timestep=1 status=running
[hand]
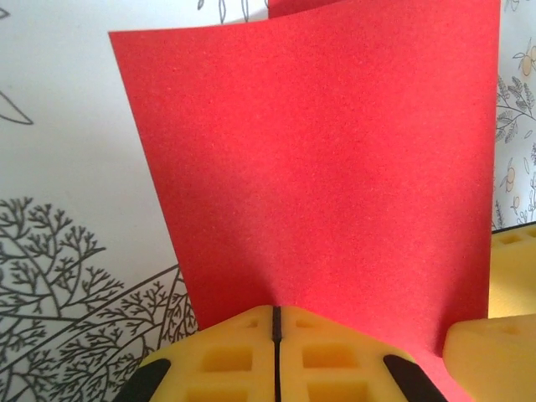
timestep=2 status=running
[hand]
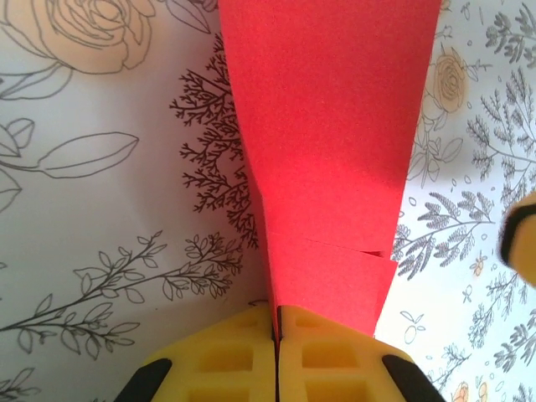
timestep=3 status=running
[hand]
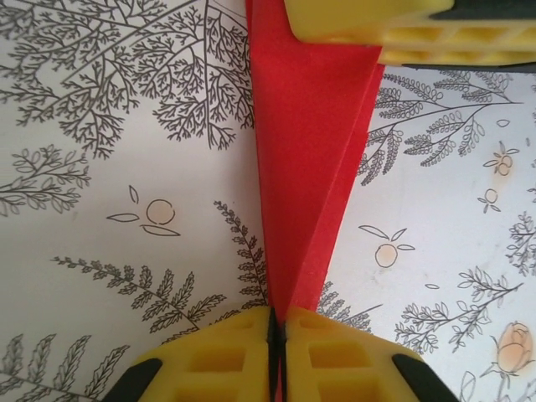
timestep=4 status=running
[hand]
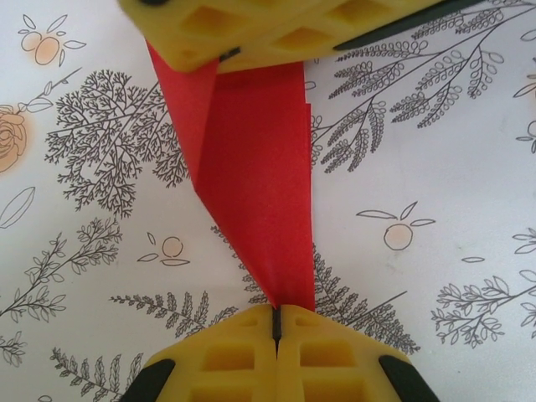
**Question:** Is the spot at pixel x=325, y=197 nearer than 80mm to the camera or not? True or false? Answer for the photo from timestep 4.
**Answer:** false

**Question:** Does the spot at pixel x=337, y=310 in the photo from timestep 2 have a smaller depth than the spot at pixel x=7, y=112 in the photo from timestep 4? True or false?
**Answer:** true

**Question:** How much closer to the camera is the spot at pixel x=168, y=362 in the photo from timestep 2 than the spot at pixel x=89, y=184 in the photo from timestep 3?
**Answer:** 24mm

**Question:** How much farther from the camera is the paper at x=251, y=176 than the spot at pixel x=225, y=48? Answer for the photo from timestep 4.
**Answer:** about 43mm

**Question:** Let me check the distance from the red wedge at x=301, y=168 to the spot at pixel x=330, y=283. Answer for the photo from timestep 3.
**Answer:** about 41mm

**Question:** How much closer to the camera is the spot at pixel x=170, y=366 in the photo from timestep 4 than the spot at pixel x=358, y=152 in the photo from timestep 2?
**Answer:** 51mm

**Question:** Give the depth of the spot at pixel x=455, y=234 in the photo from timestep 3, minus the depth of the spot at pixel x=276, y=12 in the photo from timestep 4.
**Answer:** 68mm

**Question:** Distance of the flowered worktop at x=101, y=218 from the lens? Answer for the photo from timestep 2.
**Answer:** about 73mm

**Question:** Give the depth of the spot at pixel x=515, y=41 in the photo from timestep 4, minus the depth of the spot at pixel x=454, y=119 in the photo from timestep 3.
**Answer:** -21mm

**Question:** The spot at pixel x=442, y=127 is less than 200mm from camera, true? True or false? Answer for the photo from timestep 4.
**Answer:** true

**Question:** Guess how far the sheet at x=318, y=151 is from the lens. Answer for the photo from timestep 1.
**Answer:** about 90mm

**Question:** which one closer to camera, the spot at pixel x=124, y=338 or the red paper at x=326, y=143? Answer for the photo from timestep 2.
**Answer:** the spot at pixel x=124, y=338

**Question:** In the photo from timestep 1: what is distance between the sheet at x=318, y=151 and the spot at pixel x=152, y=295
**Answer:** about 56mm

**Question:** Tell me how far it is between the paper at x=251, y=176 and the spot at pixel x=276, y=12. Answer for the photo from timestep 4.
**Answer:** about 61mm

